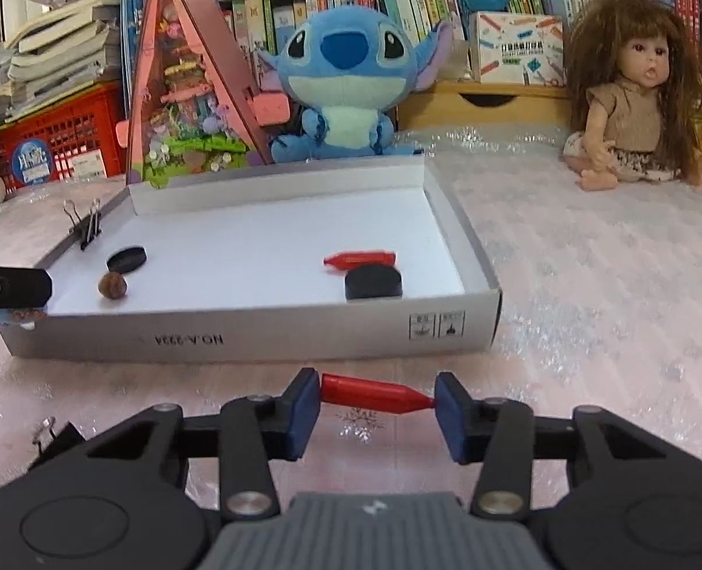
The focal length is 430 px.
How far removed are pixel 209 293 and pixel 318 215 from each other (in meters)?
0.127

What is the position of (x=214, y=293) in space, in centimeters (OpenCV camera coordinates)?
(-8.9, 0.6, 27.0)

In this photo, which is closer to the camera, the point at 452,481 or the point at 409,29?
the point at 452,481

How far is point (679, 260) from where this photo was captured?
261mm

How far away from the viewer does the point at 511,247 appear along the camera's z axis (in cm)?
29.7

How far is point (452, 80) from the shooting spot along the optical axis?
1.629 feet

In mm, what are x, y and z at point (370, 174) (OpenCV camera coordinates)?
(17, -102, 391)

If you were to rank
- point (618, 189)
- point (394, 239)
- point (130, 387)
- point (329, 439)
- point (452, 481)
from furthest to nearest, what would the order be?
1. point (618, 189)
2. point (394, 239)
3. point (130, 387)
4. point (329, 439)
5. point (452, 481)

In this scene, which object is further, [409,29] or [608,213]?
[409,29]

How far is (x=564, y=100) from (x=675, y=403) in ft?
1.499

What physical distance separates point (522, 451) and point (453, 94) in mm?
513

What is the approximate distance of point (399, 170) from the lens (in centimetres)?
38.9

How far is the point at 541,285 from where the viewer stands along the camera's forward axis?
0.830 ft

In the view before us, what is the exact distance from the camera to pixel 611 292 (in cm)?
23.8

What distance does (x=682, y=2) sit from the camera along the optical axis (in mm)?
393

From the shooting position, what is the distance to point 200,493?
150mm

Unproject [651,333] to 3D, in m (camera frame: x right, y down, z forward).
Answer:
(0.170, 0.029, 0.201)

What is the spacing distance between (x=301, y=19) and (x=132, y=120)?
0.853 ft

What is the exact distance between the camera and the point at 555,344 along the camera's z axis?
20.7cm

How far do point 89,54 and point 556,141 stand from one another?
63.8cm

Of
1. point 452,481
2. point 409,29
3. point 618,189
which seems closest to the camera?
point 452,481

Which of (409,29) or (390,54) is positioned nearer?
(390,54)

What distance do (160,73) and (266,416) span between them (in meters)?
0.461
